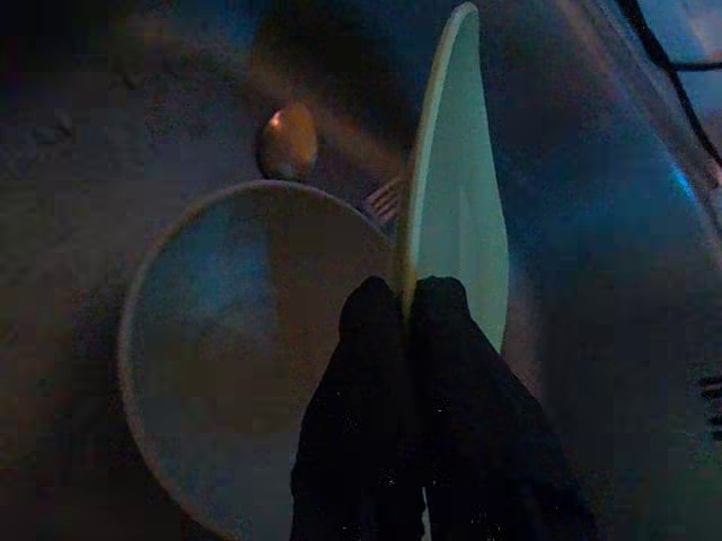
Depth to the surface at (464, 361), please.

around 0.068m

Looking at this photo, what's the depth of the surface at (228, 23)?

around 0.269m

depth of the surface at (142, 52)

around 0.241m

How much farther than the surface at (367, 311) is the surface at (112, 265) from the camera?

around 0.137m

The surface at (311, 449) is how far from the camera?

around 0.064m

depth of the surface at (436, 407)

around 0.065m

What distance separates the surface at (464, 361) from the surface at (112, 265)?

around 0.203m

